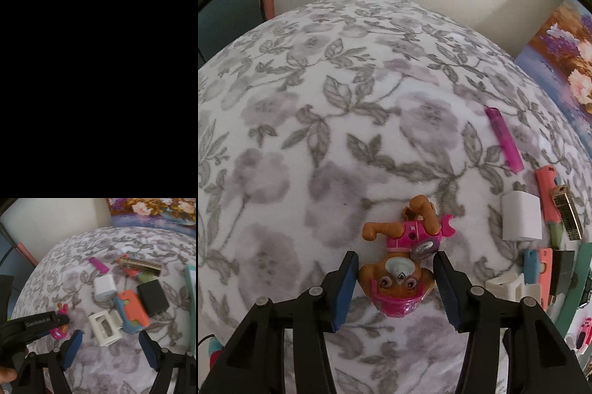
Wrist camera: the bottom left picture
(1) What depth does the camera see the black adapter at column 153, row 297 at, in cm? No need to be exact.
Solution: The black adapter at column 153, row 297 sits about 13 cm away.
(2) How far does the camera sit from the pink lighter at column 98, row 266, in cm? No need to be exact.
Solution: 23 cm.
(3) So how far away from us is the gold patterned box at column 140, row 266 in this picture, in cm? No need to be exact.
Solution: About 16 cm from the camera.
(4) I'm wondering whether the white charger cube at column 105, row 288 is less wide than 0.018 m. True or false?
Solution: False
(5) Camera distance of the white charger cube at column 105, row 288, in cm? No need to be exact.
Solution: I'd say 17 cm.
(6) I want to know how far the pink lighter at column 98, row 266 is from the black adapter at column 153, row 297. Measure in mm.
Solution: I get 159 mm.
